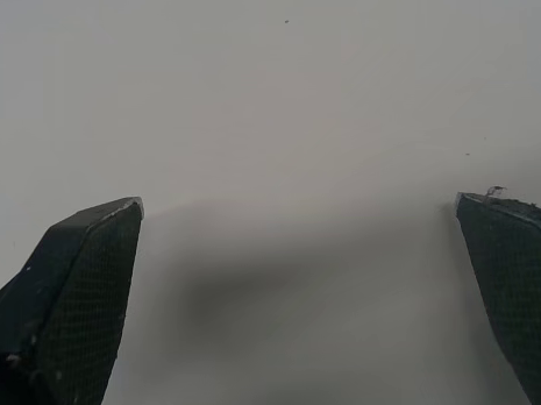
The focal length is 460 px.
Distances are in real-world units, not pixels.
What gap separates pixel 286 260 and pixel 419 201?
0.034 meters

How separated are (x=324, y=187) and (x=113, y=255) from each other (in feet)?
0.171

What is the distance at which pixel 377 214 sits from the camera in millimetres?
109

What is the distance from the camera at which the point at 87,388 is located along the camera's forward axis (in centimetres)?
7.1

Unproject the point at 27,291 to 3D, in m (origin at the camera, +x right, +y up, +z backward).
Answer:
(-0.034, -0.012, -0.064)

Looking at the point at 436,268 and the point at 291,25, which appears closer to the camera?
the point at 436,268

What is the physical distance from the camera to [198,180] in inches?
4.56

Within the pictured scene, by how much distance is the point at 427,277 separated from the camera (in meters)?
0.103

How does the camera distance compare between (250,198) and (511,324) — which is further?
(250,198)

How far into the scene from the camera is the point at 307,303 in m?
0.105

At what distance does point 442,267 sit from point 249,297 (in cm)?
4.4

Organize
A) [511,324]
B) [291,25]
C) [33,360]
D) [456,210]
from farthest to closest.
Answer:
[291,25] → [456,210] → [511,324] → [33,360]

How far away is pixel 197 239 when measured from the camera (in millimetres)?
112

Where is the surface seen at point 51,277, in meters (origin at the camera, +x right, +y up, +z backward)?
(-0.031, -0.011, -0.066)

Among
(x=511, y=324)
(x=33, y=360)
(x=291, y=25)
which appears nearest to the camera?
(x=33, y=360)

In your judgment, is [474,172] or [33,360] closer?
[33,360]

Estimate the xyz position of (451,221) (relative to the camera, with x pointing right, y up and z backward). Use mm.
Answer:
(42, -4, -106)

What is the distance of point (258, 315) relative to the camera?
0.344 ft

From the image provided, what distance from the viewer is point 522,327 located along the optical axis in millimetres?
76

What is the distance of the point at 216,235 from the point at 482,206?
0.194 ft

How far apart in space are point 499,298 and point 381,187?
0.037 m

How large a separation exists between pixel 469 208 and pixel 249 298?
0.170 feet

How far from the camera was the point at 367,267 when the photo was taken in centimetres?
10.6
